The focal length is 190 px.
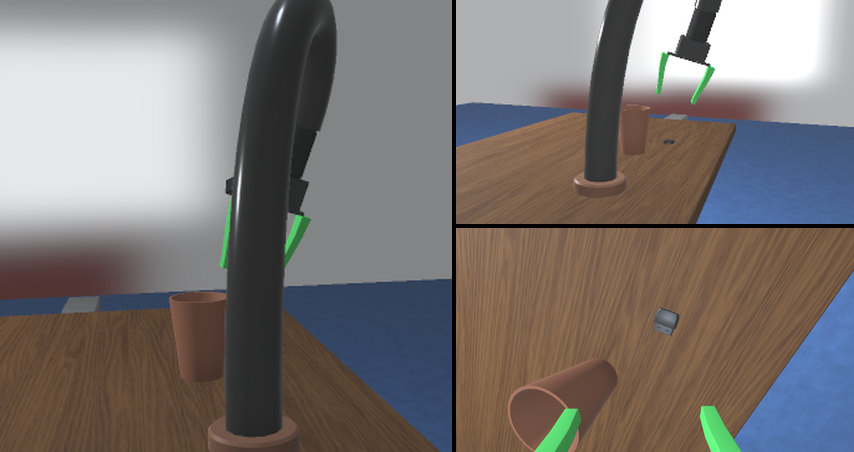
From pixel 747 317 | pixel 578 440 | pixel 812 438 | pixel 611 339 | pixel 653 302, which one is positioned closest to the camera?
pixel 578 440

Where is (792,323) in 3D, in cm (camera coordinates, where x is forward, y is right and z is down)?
(20.3, 14.4, -1.7)

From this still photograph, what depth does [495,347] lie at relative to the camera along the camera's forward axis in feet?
1.053

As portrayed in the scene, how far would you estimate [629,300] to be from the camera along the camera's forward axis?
242mm

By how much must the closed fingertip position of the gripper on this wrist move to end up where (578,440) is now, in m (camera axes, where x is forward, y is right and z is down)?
(0.046, -0.059, 0.042)

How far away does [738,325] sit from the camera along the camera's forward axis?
0.217 m

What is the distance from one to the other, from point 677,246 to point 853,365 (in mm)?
983

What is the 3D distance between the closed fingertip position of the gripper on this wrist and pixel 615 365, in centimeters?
14.8

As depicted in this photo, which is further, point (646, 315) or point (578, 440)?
point (646, 315)

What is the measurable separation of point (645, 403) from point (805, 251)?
0.820 ft

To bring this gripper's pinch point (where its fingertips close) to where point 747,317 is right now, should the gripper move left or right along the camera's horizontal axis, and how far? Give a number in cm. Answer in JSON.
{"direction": "right", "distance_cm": 11.1}

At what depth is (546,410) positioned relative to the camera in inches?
8.96

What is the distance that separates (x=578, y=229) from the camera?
0.771ft

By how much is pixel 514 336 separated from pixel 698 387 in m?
0.288

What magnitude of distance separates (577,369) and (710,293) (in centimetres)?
17.3

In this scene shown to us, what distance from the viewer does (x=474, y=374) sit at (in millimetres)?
352

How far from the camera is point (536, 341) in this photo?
0.296 meters

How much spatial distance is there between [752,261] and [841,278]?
8.1 cm

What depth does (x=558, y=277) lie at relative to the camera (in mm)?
258

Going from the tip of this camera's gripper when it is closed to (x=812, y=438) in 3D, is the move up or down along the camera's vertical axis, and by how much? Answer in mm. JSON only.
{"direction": "down", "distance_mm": 405}

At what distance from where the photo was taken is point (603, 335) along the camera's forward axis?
26.3 cm

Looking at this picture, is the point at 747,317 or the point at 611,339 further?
the point at 611,339

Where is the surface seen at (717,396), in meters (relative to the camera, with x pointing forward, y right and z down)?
(0.245, 0.078, 0.071)

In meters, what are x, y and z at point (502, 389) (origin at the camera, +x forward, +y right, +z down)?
(0.342, -0.268, 0.086)

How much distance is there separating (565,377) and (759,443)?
1.093 metres

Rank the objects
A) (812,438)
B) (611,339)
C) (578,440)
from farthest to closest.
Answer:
1. (812,438)
2. (611,339)
3. (578,440)
